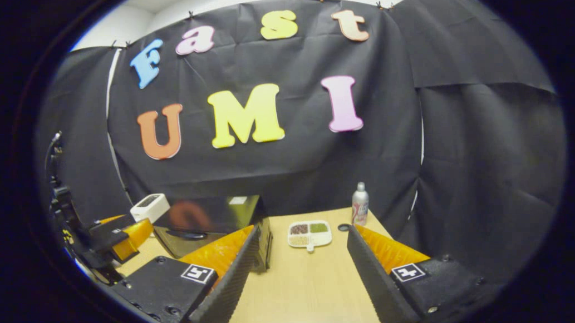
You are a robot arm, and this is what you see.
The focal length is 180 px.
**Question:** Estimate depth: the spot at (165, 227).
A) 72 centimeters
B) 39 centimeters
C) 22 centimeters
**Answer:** B) 39 centimeters

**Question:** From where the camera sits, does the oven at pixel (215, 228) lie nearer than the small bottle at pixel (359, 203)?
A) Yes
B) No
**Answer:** A) Yes

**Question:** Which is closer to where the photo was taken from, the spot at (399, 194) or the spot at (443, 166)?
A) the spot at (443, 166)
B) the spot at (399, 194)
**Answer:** A) the spot at (443, 166)

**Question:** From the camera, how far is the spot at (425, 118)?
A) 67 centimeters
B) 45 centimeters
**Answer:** A) 67 centimeters

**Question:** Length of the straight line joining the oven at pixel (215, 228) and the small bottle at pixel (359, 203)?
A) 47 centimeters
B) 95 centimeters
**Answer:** A) 47 centimeters

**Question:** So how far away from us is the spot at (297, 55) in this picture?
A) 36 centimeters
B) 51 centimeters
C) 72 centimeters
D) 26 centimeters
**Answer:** C) 72 centimeters

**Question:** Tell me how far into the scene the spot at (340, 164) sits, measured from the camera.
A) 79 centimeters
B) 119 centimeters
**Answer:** A) 79 centimeters

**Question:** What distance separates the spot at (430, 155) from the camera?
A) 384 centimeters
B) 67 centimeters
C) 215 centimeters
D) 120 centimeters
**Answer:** B) 67 centimeters

